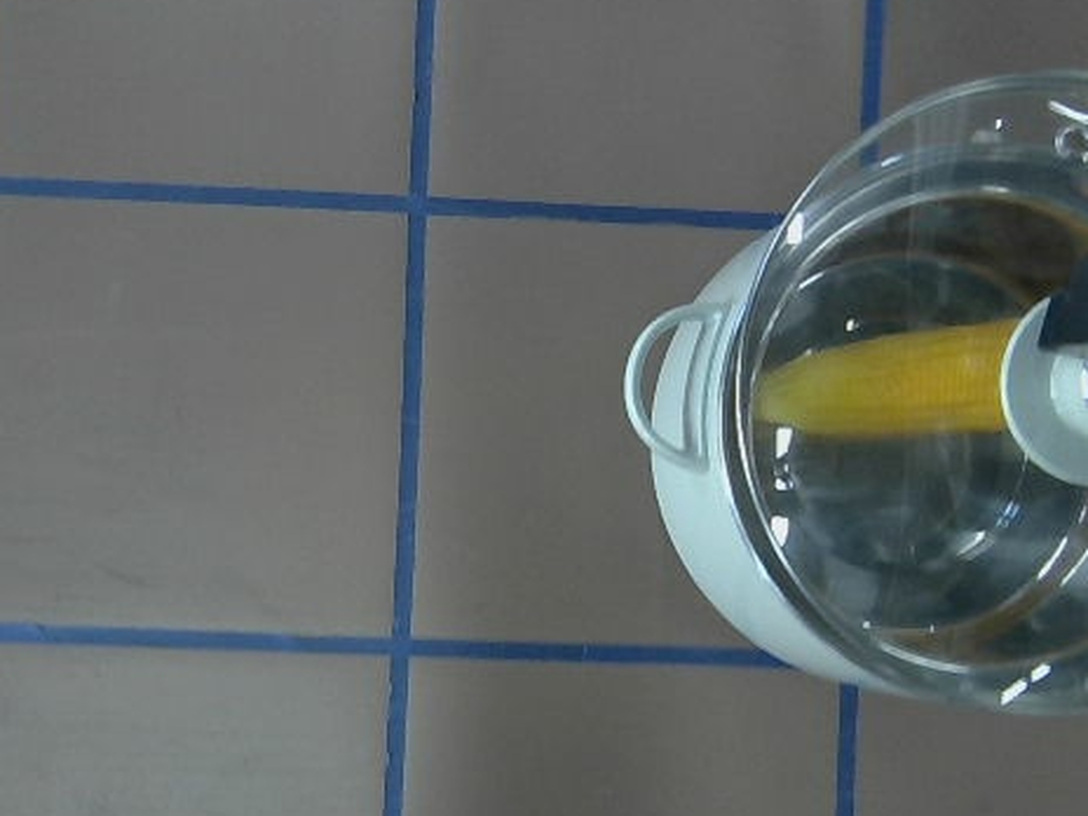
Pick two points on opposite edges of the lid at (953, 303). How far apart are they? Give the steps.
Real size ≈ 24.7 cm
Edge pixels: (953, 90), (953, 699)
Size in the image = 699 − 90 = 609 px
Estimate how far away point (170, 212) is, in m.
0.58
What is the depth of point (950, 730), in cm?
58.0
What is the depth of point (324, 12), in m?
0.59
